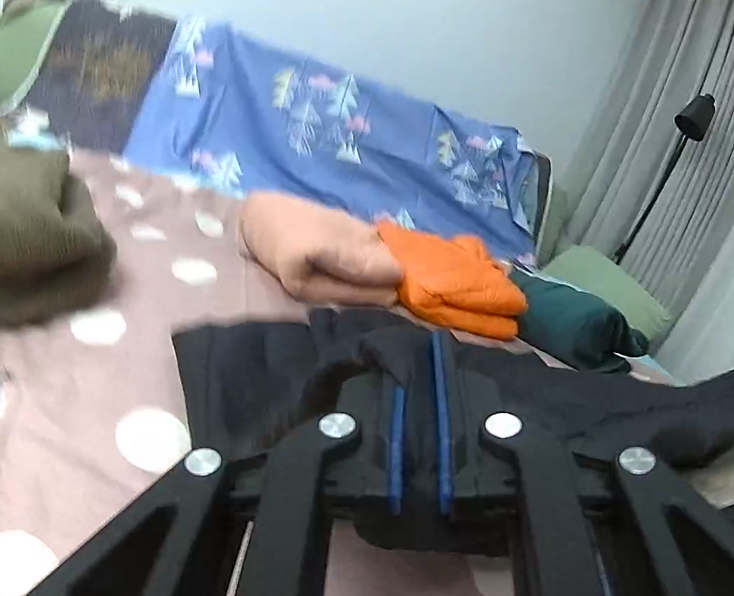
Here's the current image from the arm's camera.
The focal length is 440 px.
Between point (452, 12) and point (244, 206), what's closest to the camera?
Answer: point (244, 206)
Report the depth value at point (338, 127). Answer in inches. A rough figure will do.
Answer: 51
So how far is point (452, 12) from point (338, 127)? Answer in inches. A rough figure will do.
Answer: 25
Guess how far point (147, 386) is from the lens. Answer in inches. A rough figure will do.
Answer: 16
